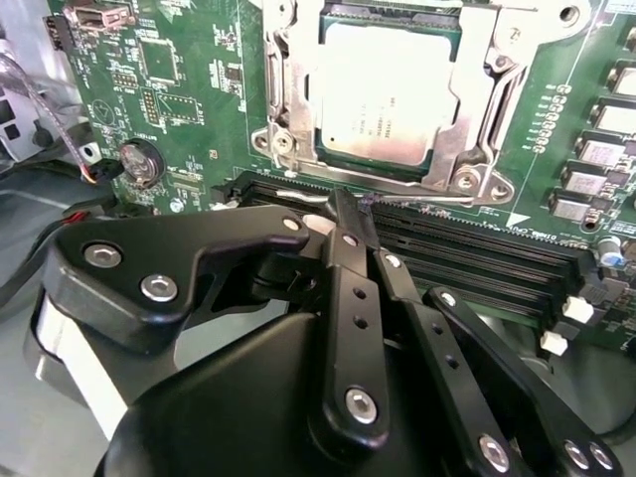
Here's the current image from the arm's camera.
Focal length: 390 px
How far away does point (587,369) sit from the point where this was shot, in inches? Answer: 6.3 in.
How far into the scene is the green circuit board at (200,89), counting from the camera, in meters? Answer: 0.159 m.
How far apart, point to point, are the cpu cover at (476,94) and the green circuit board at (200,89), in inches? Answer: 4.2 in.
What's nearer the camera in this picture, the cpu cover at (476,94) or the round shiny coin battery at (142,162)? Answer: The cpu cover.
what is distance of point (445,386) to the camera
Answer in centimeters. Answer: 7.5 cm.
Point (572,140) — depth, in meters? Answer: 0.122 m.
